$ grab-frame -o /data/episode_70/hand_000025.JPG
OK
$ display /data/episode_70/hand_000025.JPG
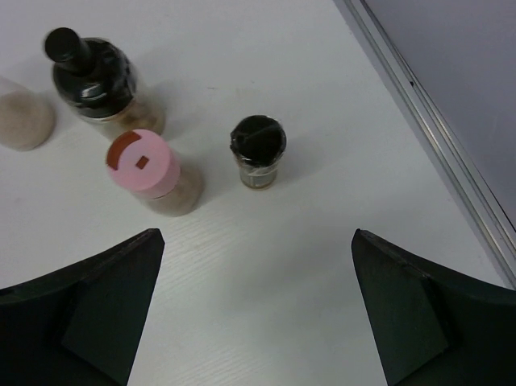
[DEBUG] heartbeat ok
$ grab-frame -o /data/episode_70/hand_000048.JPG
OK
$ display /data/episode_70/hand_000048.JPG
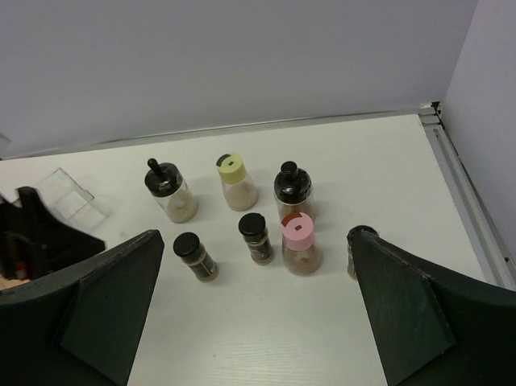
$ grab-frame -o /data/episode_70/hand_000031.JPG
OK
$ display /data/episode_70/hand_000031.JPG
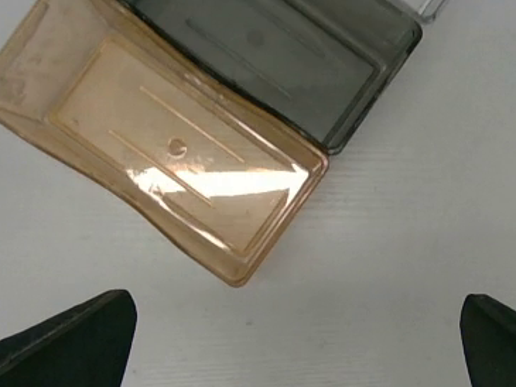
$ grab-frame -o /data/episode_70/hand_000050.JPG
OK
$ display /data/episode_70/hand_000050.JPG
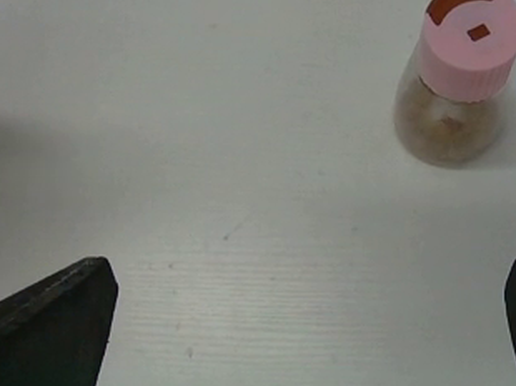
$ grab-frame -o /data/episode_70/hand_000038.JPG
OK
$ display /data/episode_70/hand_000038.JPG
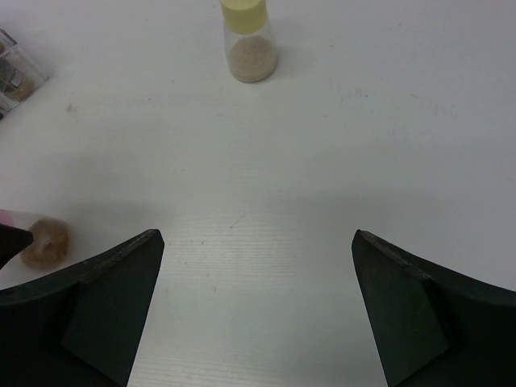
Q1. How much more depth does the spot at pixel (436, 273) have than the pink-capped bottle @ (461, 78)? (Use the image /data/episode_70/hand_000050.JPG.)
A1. 7.2 centimeters

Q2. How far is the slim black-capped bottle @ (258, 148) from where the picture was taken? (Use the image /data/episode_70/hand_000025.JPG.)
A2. 23.2 centimeters

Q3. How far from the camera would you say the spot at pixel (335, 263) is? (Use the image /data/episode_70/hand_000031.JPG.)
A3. 33.2 centimeters

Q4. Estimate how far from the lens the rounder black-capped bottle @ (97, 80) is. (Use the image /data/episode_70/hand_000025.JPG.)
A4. 23.0 centimeters

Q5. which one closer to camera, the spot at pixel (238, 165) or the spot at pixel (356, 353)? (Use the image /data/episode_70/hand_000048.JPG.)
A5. the spot at pixel (356, 353)

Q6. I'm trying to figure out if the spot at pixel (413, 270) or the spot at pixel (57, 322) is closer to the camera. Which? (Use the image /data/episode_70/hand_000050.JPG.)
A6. the spot at pixel (57, 322)

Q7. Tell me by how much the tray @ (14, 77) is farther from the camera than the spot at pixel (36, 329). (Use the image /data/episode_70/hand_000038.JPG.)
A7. 33.3 centimeters

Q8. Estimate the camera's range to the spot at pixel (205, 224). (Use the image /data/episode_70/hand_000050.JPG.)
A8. 38.8 centimeters

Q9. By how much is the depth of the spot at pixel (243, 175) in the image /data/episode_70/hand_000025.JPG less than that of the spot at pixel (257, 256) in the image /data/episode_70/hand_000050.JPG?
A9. 8.3 centimeters

